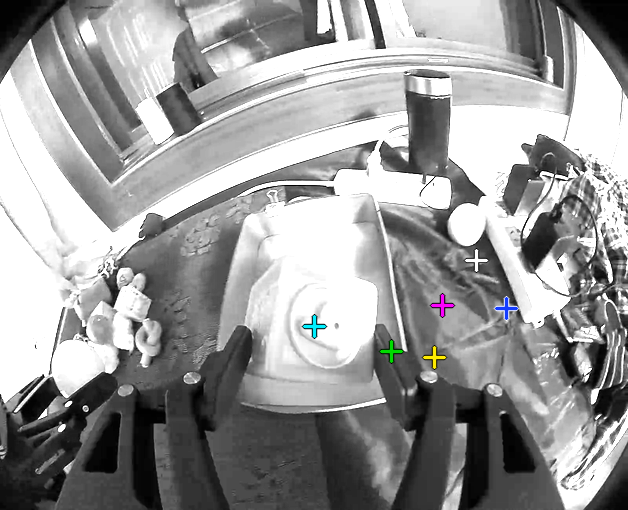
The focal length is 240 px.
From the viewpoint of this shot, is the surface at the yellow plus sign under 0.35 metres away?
Yes
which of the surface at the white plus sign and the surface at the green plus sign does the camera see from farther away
The surface at the white plus sign
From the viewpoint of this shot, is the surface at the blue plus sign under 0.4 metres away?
Yes
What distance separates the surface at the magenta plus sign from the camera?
0.237 metres
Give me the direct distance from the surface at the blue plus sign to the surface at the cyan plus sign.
0.258 metres
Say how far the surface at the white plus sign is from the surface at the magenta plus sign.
0.083 metres
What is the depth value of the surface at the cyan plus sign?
0.092 metres
